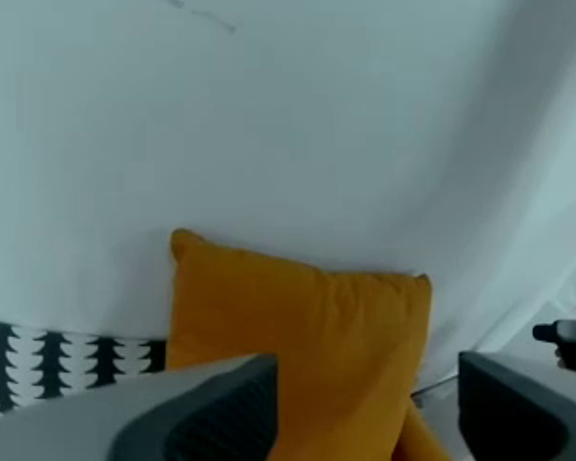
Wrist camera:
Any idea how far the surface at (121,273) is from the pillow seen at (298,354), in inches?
I'd say 7.9 in.
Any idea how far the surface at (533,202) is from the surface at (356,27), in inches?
I'd say 21.6 in.
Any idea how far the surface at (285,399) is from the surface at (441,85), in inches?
I'd say 14.8 in.
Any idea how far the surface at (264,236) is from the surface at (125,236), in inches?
I'd say 5.4 in.
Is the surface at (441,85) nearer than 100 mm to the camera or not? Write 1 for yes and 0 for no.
0
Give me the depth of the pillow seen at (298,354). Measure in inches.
Looks like 11.3 in.
